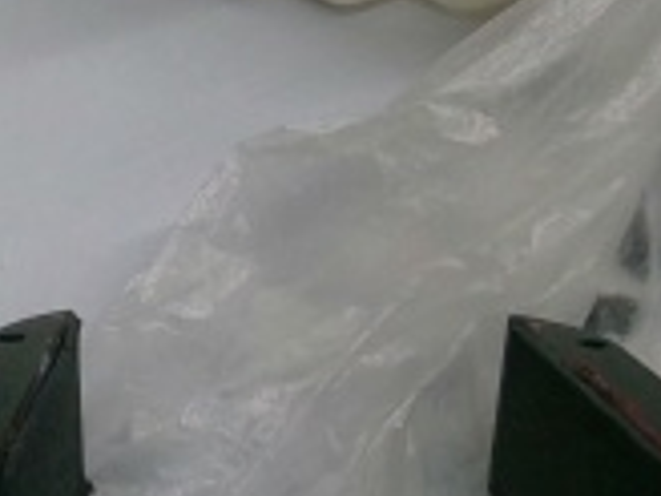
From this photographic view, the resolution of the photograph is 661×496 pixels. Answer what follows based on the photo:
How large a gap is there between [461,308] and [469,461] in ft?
0.063

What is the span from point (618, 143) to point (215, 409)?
0.234ft

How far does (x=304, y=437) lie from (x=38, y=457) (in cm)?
3.3

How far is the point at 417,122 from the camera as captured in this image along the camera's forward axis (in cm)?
13.1

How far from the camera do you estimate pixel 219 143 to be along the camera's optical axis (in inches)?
5.44

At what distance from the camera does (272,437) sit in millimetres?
95

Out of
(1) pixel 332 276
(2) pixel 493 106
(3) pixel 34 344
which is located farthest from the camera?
(2) pixel 493 106

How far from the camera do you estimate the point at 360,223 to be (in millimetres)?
117

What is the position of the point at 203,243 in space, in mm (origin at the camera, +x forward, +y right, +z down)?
(113, -17, 0)

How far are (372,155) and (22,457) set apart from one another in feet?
0.235

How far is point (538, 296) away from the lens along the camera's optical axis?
0.110m

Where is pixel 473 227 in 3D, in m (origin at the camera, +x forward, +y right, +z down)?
(0.117, 0.018, -0.002)

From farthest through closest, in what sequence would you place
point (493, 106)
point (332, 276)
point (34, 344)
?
point (493, 106)
point (332, 276)
point (34, 344)

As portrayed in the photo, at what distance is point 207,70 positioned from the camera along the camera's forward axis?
148mm

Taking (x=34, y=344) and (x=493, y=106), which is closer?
(x=34, y=344)

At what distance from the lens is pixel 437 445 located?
0.098m

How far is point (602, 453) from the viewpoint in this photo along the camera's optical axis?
0.254 ft

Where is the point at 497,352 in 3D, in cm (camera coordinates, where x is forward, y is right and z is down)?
(10.6, 1.9, 1.3)

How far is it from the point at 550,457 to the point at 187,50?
0.095 metres

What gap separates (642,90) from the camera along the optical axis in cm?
13.9

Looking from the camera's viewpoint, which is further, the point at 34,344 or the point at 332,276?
the point at 332,276
